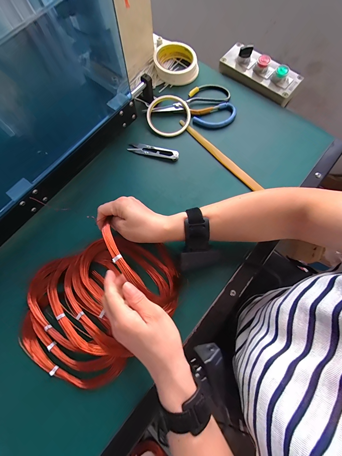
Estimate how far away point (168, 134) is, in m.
0.435
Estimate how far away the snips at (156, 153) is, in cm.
43.0
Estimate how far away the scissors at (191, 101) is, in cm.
46.3
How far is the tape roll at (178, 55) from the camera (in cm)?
48.2
